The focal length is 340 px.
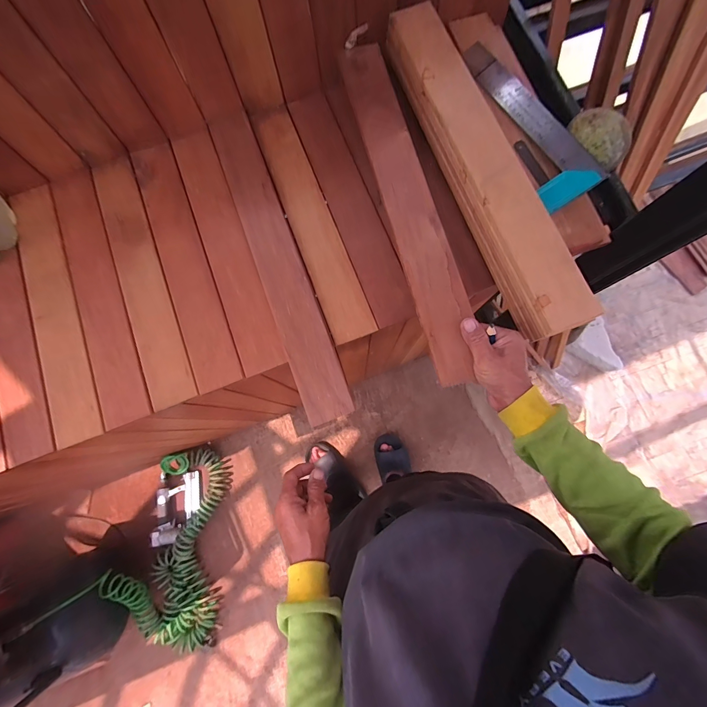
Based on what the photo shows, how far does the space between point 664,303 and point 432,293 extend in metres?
1.454

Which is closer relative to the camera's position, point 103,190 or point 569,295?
point 569,295

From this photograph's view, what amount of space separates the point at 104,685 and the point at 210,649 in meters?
0.365

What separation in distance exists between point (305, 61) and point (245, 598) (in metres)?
1.485

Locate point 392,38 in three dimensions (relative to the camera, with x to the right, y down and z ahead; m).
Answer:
(0.058, -0.473, 0.512)

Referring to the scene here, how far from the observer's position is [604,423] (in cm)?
121.9

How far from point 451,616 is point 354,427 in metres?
1.042

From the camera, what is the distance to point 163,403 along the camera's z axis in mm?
471

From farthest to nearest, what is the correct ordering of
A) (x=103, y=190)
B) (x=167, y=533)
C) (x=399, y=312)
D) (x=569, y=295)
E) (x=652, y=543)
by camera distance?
(x=167, y=533) → (x=103, y=190) → (x=399, y=312) → (x=569, y=295) → (x=652, y=543)

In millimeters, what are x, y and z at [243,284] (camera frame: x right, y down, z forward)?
(-163, -102, 504)

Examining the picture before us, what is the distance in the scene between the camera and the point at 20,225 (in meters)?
0.522

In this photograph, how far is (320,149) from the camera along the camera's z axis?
550 millimetres

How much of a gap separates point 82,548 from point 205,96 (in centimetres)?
150.2

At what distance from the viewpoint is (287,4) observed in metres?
0.463

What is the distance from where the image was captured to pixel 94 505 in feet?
4.047

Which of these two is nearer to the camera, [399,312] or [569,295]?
[569,295]

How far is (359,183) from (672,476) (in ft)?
4.887

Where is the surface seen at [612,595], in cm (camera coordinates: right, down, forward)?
(15.9, 14.9, 21.1)

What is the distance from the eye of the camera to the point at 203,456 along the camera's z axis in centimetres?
124.0

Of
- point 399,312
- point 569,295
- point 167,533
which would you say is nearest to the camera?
point 569,295

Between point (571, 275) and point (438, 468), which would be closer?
point (571, 275)

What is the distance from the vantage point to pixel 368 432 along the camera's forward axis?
127.8 centimetres

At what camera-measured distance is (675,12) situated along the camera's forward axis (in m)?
0.571
